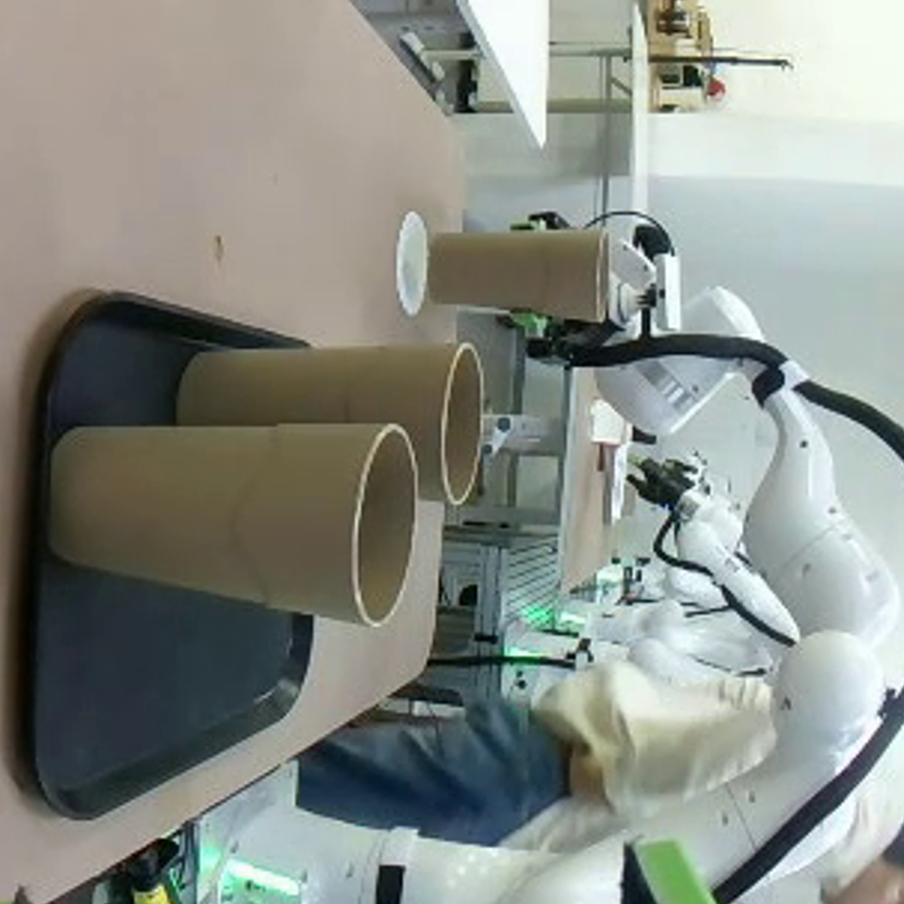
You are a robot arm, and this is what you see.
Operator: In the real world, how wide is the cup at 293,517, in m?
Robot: In reality, the cup at 293,517 is 0.072 metres wide.
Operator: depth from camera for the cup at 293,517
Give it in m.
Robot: Along the camera's viewing axis, the cup at 293,517 is 0.427 metres out.
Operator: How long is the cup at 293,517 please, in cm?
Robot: Tip to tip, the cup at 293,517 measures about 16.7 centimetres.
